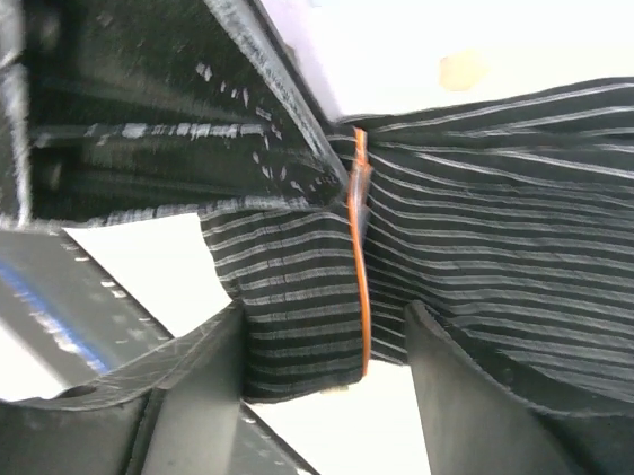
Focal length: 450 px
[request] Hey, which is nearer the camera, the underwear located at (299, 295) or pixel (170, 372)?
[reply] Of the underwear located at (299, 295) and pixel (170, 372), nearest the camera position is pixel (170, 372).
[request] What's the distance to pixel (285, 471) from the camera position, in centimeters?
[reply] Pixel (285, 471) sits 23.0 cm from the camera.
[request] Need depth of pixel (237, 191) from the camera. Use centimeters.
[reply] In camera coordinates, pixel (237, 191) has a depth of 11.5 cm.
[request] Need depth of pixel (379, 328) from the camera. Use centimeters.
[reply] In camera coordinates, pixel (379, 328) has a depth of 15.3 cm.
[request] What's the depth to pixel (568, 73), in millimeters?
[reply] The distance from the camera to pixel (568, 73) is 111 mm.
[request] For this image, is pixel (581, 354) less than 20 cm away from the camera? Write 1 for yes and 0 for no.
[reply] 1
